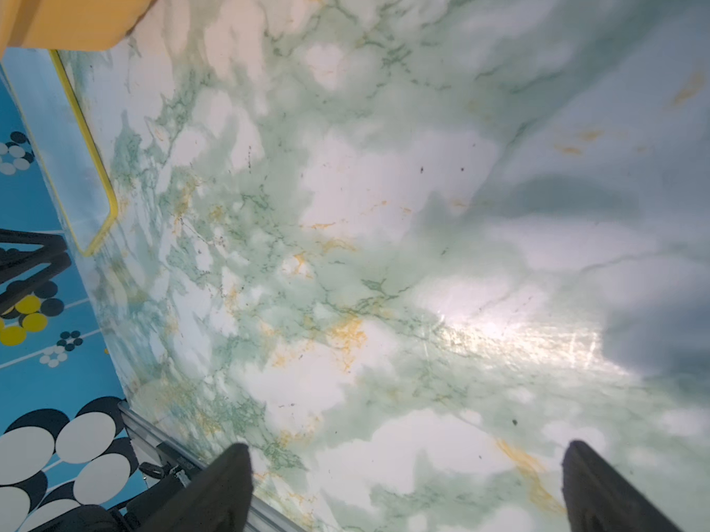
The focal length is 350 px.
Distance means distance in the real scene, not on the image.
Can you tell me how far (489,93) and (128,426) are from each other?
0.766 meters

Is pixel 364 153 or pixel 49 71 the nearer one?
pixel 364 153

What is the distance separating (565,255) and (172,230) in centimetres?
28.0

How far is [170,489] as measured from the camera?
43.5 centimetres

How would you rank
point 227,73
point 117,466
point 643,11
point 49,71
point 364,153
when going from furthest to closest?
point 117,466 → point 49,71 → point 227,73 → point 364,153 → point 643,11

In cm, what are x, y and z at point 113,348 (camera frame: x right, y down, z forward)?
(-34.0, 11.0, 53.8)

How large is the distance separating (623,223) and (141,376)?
1.743 ft

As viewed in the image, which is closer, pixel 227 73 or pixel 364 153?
pixel 364 153

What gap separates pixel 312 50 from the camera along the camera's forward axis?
0.500ft

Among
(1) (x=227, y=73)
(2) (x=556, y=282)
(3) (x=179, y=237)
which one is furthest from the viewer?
(3) (x=179, y=237)

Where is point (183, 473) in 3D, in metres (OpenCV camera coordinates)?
(-0.201, 0.231, 0.441)

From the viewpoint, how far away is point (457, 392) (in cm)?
14.9

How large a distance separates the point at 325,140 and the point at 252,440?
243 millimetres

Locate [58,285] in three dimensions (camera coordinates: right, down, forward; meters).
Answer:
(-0.461, 0.029, 0.603)

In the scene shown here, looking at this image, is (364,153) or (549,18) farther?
(364,153)

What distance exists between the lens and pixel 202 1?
0.630 ft

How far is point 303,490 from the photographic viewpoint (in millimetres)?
267

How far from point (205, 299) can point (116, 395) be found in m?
0.507

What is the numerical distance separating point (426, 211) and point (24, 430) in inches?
29.16

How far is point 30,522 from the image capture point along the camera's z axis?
1.968 feet

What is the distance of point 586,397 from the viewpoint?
0.112 meters

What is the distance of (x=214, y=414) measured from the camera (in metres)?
0.335

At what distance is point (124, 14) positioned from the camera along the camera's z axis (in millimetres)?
223
